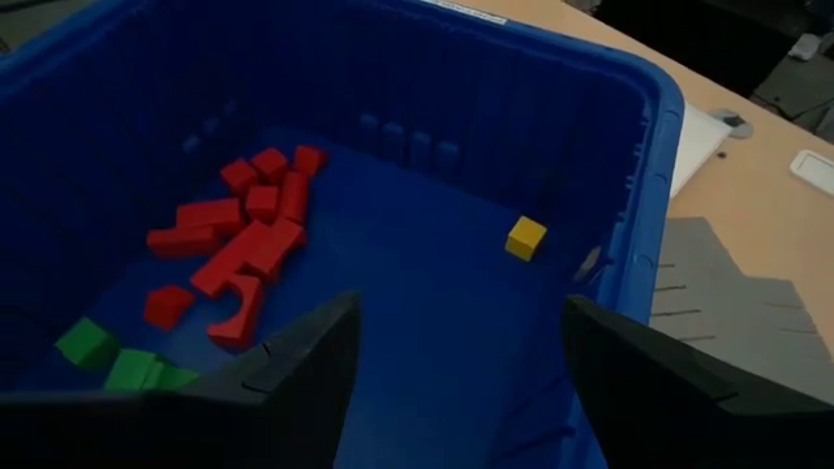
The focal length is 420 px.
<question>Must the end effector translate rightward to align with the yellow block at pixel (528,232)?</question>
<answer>yes</answer>
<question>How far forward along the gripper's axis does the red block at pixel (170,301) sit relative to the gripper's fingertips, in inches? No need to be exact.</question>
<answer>10</answer>
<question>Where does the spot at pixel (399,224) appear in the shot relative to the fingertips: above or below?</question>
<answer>above</answer>
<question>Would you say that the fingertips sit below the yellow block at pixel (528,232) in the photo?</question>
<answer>yes</answer>
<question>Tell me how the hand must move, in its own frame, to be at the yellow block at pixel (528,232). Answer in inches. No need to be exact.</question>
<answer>4 right; 4 down; 12 forward</answer>
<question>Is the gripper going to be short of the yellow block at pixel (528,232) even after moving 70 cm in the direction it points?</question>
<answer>no</answer>
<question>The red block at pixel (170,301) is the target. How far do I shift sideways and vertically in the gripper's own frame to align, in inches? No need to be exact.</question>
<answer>9 left; 5 down</answer>
